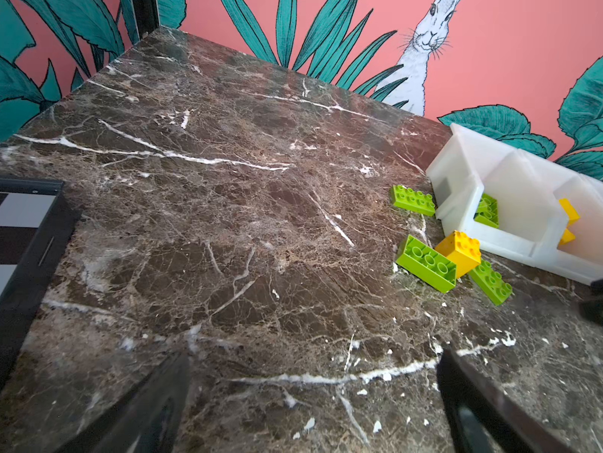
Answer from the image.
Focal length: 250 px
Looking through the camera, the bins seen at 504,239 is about 31.5 centimeters away.
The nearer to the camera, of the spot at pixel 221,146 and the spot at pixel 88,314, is the spot at pixel 88,314.
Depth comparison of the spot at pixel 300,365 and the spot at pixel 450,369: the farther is the spot at pixel 300,365.
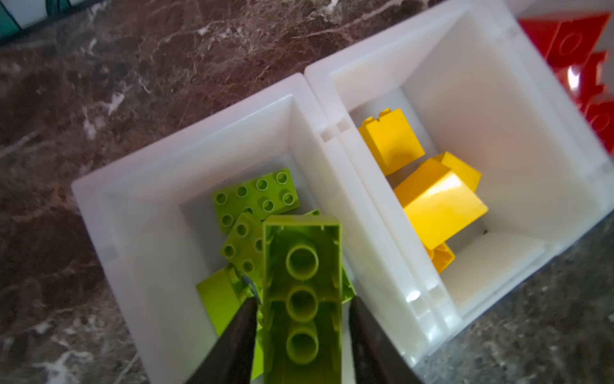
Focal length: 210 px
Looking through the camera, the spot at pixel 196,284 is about 13.9 centimeters away.
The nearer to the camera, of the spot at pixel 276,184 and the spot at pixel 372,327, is the spot at pixel 372,327.
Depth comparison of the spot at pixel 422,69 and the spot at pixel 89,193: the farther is the spot at pixel 422,69.
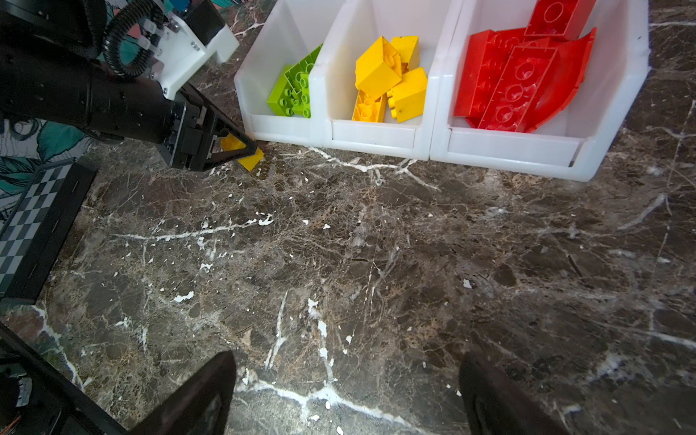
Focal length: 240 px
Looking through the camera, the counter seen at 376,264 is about 24.1 centimeters away.
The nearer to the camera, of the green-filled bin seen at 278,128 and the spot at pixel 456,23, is the spot at pixel 456,23.
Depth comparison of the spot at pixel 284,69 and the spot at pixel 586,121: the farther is the spot at pixel 284,69.
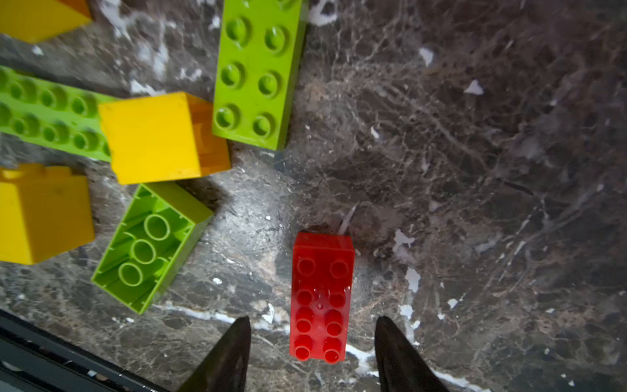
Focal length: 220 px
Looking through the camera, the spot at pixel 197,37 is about 11.1 centimeters away.
